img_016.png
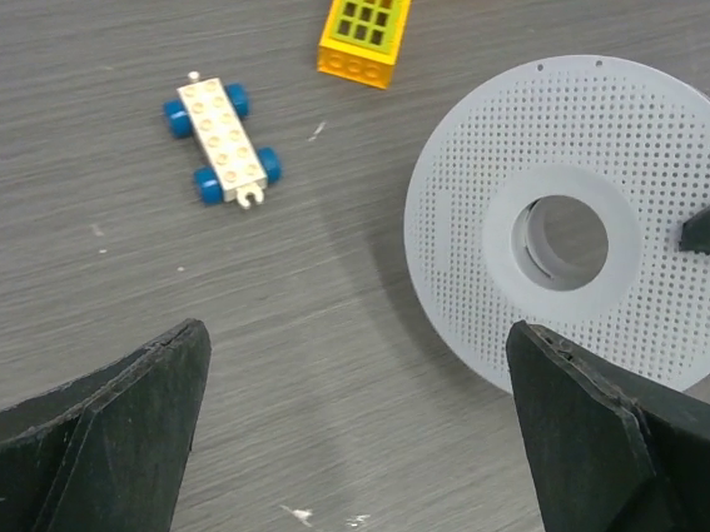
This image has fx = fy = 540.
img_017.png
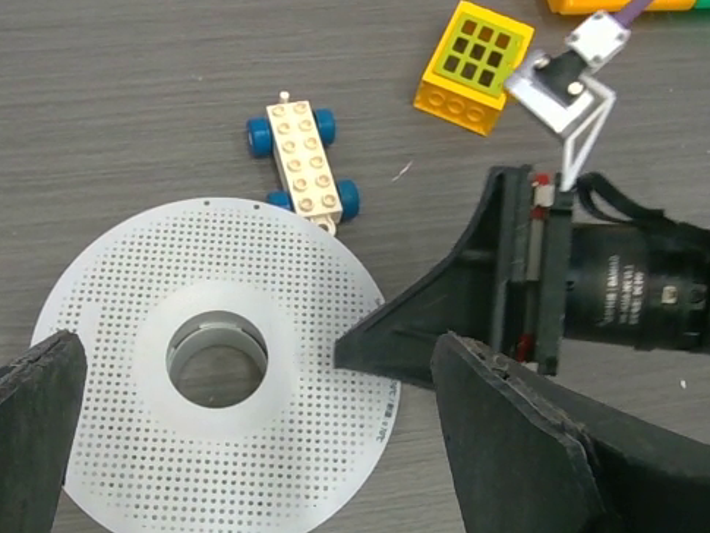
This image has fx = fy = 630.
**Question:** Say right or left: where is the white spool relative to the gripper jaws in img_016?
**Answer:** right

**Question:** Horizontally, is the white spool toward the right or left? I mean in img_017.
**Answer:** left

